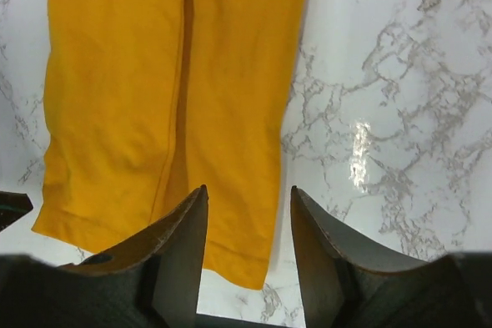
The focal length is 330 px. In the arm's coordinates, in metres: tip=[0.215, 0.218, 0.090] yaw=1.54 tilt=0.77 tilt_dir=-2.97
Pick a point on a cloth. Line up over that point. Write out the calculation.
Cloth: at (173, 41)
Where the gripper would land: (270, 169)
Gap right in the image: about -0.061 m
Gap up in the image: about 0.084 m
Image right, in the arm's axes = (cos(yaw), sin(yaw)) = (cos(1.54), sin(1.54)) = (0.031, 1.000)
Image up, in the arm's axes = (-sin(yaw), cos(yaw)) = (-1.000, 0.031)
Move = gap right * image right + gap up * image up = -0.061 * (0.031, 1.000) + 0.084 * (-1.000, 0.031) = (-0.086, -0.058) m
Target = tip + move = (0.215, 0.218) + (-0.086, -0.058) = (0.129, 0.160) m
Distance to move = sqrt((-0.086)^2 + (-0.058)^2) = 0.104 m
Lined up already (within 0.02 m)? 0.104 >= 0.02, so no
